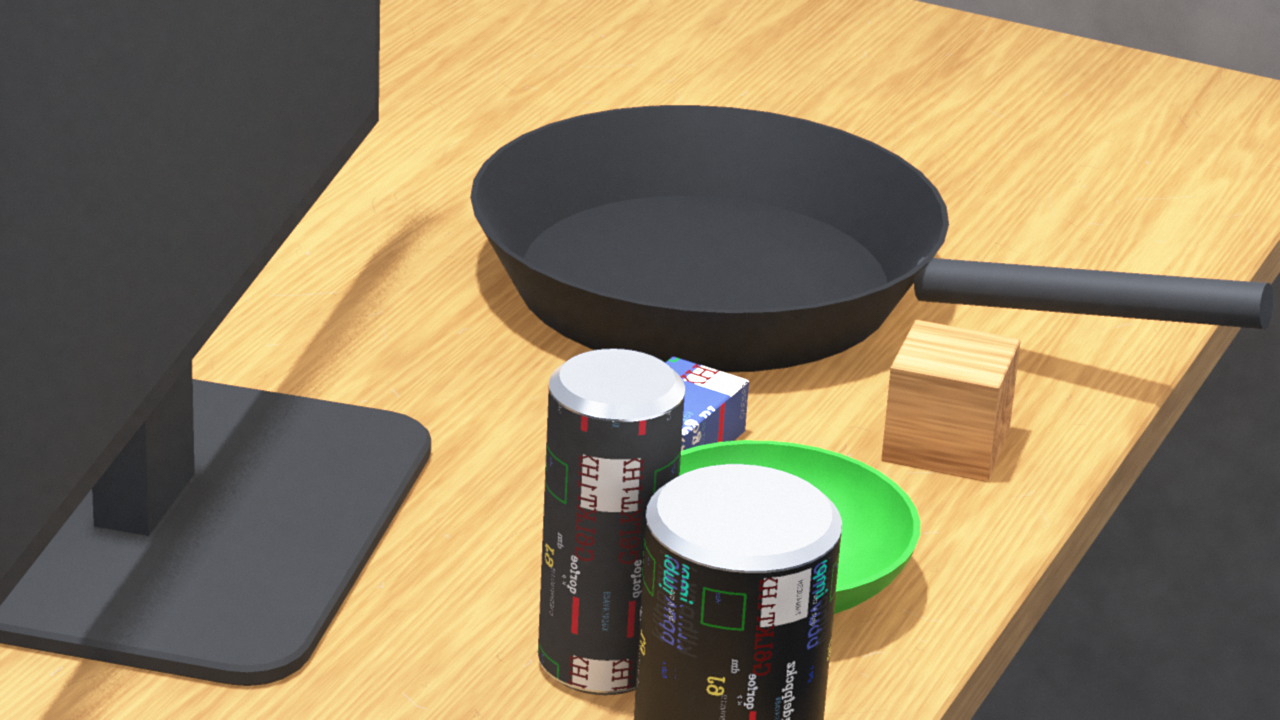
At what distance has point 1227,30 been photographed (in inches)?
72.73

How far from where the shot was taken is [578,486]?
1.20m

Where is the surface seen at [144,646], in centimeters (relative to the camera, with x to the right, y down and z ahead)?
(-19.9, 11.5, 124.4)

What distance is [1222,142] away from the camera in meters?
1.76

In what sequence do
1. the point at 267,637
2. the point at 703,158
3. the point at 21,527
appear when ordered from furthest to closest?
1. the point at 703,158
2. the point at 267,637
3. the point at 21,527

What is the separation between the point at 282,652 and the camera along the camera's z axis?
1.25 meters

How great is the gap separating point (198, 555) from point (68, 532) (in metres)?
0.06

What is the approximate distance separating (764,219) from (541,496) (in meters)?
0.31

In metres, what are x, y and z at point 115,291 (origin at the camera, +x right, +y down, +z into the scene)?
(-0.203, -0.027, 1.203)

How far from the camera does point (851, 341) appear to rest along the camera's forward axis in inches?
59.51

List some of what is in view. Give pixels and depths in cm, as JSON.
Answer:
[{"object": "pan", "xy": [763, 241], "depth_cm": 161.0}, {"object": "block", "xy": [950, 400], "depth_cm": 139.8}]

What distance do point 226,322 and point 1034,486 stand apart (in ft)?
1.32

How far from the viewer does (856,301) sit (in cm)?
147.2

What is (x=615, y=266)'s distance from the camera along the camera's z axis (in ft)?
5.17

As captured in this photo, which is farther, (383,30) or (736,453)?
(383,30)

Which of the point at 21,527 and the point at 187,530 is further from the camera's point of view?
the point at 187,530

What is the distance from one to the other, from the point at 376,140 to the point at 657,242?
0.20 m

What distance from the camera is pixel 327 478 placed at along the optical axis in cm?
136.6
